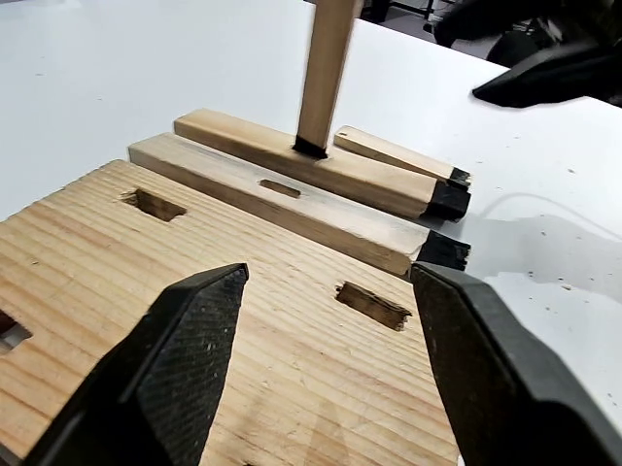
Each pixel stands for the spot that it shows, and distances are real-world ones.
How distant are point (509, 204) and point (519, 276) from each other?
8.6cm

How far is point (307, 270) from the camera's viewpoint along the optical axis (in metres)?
0.160

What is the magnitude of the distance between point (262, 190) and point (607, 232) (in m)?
0.298

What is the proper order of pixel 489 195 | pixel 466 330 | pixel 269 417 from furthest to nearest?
1. pixel 489 195
2. pixel 269 417
3. pixel 466 330

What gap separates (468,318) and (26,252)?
19.0 cm

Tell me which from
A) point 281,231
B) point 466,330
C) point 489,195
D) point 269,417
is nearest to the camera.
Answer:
point 466,330

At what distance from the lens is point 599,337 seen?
0.183 m

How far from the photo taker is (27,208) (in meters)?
0.156

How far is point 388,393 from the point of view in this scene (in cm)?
12.2

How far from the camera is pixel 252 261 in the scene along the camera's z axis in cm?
15.9

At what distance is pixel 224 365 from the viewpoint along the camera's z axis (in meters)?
0.083

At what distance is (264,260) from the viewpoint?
16.1 centimetres

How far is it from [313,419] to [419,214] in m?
0.162

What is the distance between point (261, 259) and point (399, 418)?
99 mm

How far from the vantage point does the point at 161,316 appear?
0.203 ft

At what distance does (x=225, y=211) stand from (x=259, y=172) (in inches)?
1.75

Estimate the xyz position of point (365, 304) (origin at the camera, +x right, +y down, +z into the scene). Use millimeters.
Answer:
(26, 29, 158)

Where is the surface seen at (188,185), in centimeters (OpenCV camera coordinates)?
(-9.0, -4.5, 20.3)

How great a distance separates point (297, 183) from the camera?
208 millimetres

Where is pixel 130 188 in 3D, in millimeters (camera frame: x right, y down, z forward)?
(-115, -38, 180)

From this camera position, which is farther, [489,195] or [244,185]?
[489,195]

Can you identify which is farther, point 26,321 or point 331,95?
point 331,95

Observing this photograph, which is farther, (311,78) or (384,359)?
(311,78)
